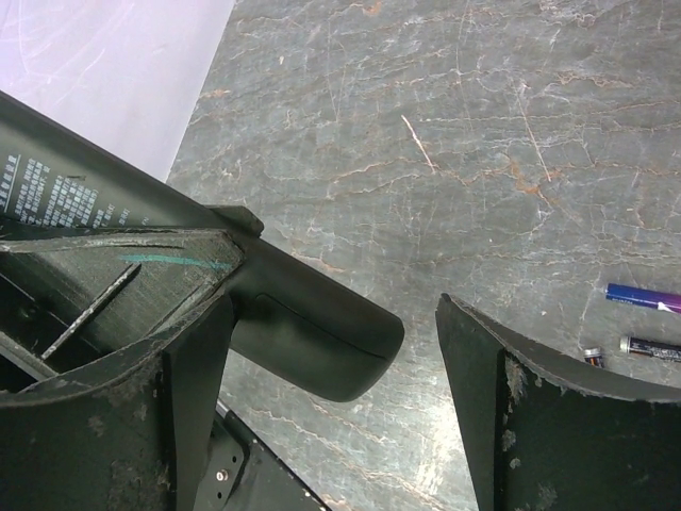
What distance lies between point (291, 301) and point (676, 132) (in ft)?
0.861

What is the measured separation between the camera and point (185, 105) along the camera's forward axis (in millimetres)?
617

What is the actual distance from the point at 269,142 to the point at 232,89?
0.405 feet

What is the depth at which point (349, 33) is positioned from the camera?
0.433 meters

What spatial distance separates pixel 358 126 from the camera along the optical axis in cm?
40.2

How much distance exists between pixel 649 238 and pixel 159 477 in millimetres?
285

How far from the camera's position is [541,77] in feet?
1.006

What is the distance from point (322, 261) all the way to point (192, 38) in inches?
16.93

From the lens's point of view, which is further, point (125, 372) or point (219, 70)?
point (219, 70)

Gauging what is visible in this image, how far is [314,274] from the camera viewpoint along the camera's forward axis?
159 millimetres

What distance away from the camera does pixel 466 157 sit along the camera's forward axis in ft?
1.083

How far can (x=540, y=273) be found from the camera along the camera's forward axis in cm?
28.3

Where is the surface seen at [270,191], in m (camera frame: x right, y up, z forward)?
(-0.075, 0.071, 0.457)

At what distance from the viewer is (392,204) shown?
362 mm

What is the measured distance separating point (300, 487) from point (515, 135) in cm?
34.0

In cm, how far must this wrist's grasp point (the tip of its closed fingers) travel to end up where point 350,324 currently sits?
1.1

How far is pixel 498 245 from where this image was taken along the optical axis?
302 millimetres

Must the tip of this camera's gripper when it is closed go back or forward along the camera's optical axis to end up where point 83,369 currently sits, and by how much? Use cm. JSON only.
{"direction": "back", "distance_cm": 6.3}

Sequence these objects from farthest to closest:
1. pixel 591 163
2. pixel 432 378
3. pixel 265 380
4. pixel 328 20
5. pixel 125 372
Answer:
pixel 328 20, pixel 265 380, pixel 432 378, pixel 591 163, pixel 125 372

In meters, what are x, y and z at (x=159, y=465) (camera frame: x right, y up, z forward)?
(-0.039, -0.046, 0.090)

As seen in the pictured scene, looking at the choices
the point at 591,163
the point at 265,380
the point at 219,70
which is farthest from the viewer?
the point at 219,70

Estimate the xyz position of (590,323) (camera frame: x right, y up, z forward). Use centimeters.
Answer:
(15.8, -4.2, 26.0)

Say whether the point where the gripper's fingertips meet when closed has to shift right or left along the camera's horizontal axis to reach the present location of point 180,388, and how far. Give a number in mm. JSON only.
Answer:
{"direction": "left", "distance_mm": 37}

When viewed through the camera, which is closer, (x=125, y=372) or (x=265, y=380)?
(x=125, y=372)

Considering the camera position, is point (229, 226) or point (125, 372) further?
point (229, 226)

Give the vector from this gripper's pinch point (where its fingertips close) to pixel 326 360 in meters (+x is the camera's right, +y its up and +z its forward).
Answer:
(-0.002, -0.021, 0.007)

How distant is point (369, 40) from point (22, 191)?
1.191 feet
